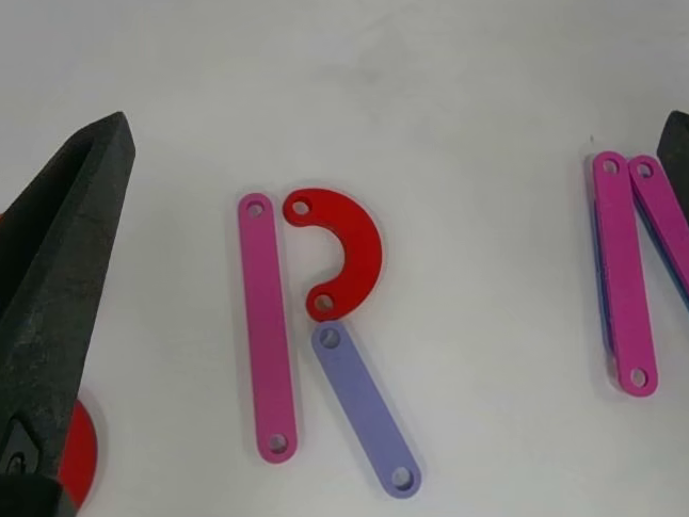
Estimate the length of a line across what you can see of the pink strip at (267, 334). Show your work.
True span ≈ 12.9 cm
Edge pixels: (256, 193), (278, 462)
Span in the image = √((278 − 256)² + (462 − 193)²) = 270 px
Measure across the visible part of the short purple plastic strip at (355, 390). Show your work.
True span ≈ 8.8 cm
Edge pixels: (321, 323), (410, 496)
Span in the image = √((410 − 321)² + (496 − 323)²) = 195 px
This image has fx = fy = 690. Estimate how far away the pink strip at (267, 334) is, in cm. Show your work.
Distance from the camera = focal length × true span / span in the image = 690 × 12.9 / 270 = 33.0 cm
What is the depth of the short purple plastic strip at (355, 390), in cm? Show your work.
Distance from the camera = focal length × true span / span in the image = 690 × 8.8 / 195 = 31.1 cm
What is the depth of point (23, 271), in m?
0.09
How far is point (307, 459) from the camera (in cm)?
31.5
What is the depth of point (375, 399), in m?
0.32
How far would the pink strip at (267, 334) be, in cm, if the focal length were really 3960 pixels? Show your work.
Distance from the camera = focal length × true span / span in the image = 3960 × 12.9 / 270 = 189.2 cm
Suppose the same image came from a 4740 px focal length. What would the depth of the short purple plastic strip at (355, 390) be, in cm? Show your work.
Distance from the camera = focal length × true span / span in the image = 4740 × 8.8 / 195 = 213.9 cm
